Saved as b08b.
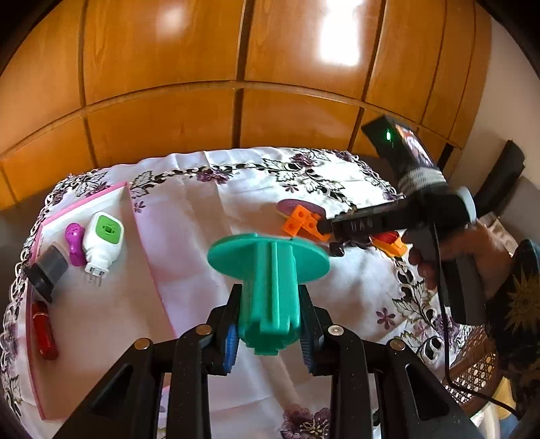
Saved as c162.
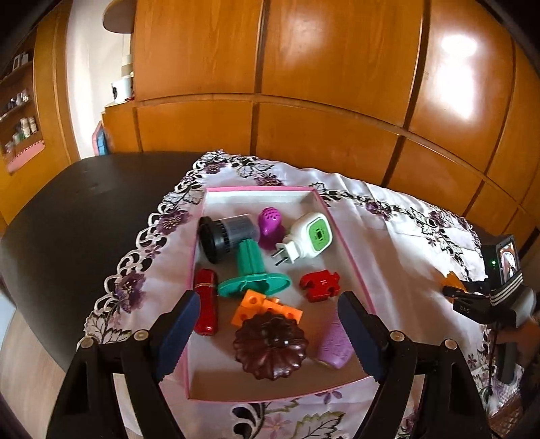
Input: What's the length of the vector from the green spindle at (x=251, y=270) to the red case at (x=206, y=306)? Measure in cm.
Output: Around 5.9 centimetres.
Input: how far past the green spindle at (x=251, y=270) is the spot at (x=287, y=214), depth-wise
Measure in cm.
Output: Around 12.4 centimetres.
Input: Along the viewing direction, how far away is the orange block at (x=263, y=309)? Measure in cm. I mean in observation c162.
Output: Around 19.2 centimetres.
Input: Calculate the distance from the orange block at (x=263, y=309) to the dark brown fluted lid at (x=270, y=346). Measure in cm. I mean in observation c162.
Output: Around 5.3 centimetres.
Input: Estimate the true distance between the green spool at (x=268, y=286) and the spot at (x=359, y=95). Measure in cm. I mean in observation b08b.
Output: Around 66.4 centimetres.
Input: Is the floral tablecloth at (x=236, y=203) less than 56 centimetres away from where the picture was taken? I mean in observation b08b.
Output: Yep.
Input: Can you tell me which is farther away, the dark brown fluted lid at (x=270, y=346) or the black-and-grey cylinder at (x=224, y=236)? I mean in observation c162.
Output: The black-and-grey cylinder.
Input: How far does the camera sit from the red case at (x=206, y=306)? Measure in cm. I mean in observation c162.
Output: Around 19.1 centimetres.
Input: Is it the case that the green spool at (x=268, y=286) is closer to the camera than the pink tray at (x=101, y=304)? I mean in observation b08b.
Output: Yep.
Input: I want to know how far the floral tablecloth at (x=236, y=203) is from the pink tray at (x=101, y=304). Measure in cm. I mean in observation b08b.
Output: Around 23.8 centimetres.
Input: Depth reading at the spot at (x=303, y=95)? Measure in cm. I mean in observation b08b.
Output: Around 45.2 centimetres.
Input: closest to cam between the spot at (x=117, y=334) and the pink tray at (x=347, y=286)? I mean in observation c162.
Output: The spot at (x=117, y=334).
